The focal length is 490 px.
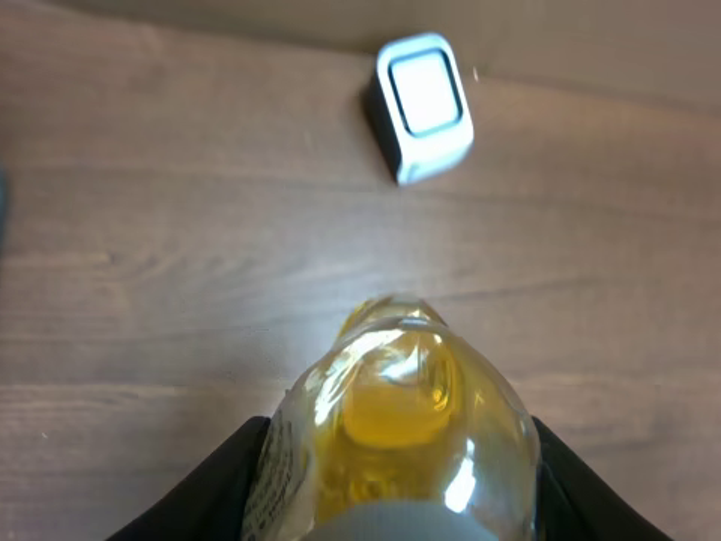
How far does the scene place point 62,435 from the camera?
1.423 ft

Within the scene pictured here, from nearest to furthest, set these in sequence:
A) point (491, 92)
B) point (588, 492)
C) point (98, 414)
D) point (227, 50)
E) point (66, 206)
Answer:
point (588, 492) → point (98, 414) → point (66, 206) → point (227, 50) → point (491, 92)

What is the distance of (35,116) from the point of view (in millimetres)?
485

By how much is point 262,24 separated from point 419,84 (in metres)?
0.195

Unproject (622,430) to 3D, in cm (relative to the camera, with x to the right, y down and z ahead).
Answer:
(30.6, 18.7, 55.3)

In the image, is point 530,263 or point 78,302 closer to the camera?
point 78,302

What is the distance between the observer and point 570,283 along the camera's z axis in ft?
1.893

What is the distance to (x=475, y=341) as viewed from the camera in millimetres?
535

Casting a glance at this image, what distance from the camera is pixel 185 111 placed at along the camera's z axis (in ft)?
1.701

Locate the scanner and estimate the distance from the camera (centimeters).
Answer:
(424, 105), 49.6 centimeters

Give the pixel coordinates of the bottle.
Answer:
(403,406)

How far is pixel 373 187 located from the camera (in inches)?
21.53

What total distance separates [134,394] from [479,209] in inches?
16.18

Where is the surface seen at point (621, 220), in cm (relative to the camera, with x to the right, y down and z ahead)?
(33.6, -6.5, 61.3)

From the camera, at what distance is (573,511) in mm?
60

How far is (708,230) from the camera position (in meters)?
0.642

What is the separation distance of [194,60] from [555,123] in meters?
0.441

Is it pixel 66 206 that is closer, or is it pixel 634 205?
pixel 66 206

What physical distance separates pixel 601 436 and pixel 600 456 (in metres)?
0.022
